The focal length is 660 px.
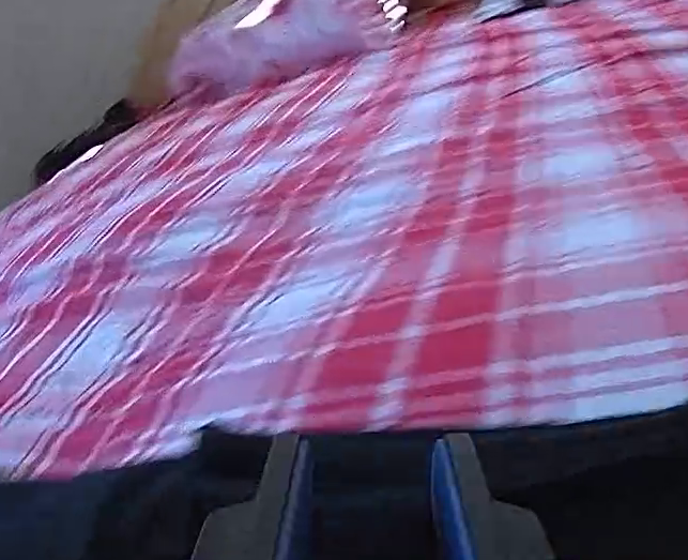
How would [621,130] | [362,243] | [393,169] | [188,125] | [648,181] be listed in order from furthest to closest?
1. [188,125]
2. [393,169]
3. [621,130]
4. [362,243]
5. [648,181]

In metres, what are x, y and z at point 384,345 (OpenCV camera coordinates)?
(0.017, 0.027, 0.276)

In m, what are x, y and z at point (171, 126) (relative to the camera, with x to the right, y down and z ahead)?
(-0.354, -0.313, 1.296)

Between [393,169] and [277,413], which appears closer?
[277,413]

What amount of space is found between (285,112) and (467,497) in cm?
97.6

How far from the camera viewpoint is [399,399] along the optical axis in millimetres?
237

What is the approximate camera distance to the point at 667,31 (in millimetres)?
852

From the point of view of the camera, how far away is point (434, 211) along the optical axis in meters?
0.45

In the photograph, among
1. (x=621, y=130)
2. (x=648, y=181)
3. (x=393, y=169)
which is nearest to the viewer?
(x=648, y=181)

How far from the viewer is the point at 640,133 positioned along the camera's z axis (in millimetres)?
487

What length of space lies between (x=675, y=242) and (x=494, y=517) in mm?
236

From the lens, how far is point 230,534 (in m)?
0.08

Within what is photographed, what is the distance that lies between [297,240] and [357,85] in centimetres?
64.7

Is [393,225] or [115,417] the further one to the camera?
[393,225]

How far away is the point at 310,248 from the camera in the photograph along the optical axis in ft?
1.54

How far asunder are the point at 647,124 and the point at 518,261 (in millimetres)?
284

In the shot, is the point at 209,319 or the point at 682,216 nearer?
the point at 682,216

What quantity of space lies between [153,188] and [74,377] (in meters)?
0.40

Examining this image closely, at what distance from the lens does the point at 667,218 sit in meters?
0.31

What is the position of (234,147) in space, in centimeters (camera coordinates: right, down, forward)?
(-15.8, -19.1, 93.3)

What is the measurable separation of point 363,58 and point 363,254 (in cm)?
101.1

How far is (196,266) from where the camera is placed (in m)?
0.51

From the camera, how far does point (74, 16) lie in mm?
2022
